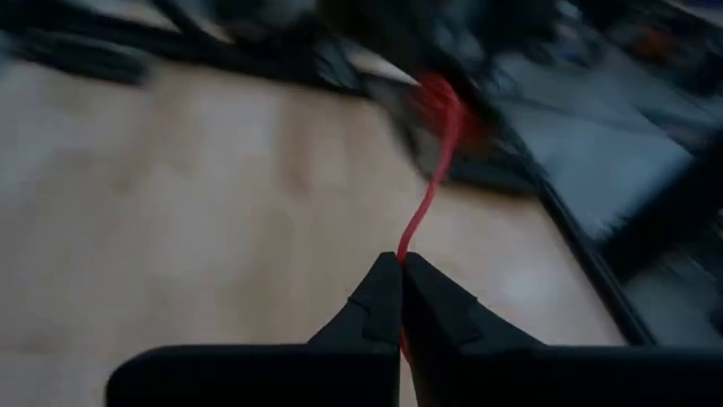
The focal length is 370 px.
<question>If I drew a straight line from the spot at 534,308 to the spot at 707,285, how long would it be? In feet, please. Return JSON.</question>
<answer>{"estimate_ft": 7.0}</answer>
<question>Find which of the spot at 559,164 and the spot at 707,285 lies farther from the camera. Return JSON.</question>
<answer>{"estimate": "spot at 559,164"}</answer>
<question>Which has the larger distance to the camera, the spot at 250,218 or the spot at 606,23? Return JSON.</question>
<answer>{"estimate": "spot at 606,23"}</answer>
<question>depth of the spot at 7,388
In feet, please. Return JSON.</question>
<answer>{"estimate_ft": 0.7}</answer>
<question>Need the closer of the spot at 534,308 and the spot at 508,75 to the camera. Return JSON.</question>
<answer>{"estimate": "spot at 534,308"}</answer>
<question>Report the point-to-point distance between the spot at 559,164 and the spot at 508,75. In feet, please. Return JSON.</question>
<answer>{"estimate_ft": 4.7}</answer>
